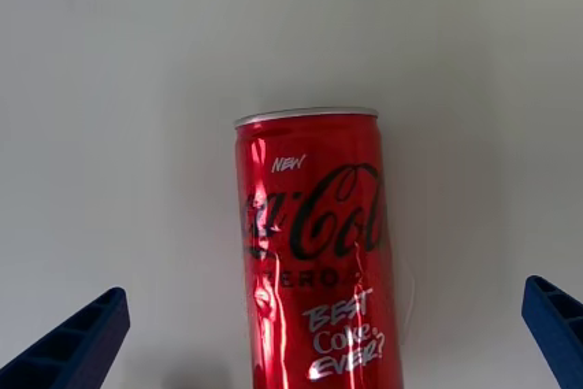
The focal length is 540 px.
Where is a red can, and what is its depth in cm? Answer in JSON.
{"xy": [318, 271], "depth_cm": 16.7}
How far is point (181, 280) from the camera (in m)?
0.24
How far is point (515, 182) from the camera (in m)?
0.20
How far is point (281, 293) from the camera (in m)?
0.17
